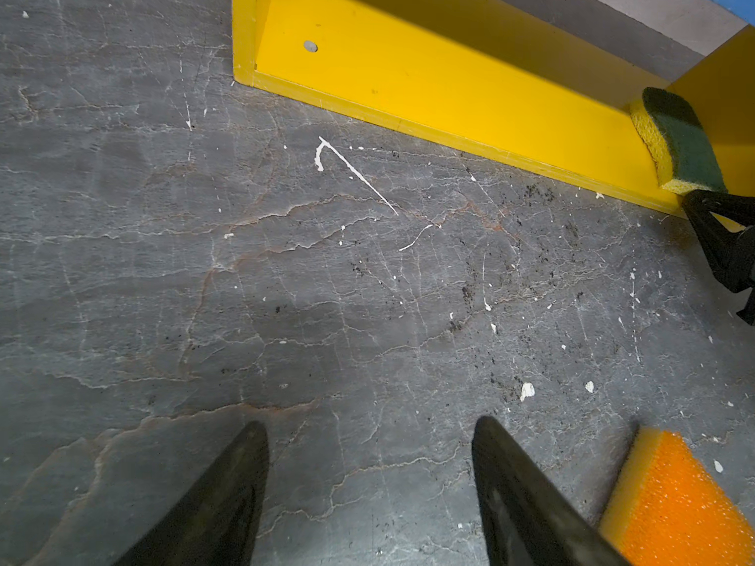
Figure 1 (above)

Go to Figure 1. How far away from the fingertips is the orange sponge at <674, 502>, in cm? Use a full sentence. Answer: The orange sponge at <674, 502> is located 20.1 cm from the end effector's fingertips.
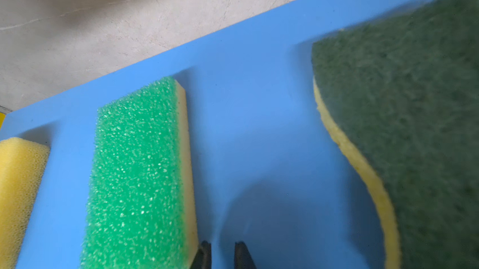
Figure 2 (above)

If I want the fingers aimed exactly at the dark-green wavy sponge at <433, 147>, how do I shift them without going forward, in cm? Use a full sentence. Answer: In its own frame, the gripper should go toward the dark-green wavy sponge at <433, 147> by 7.7 cm right and 5.5 cm up.
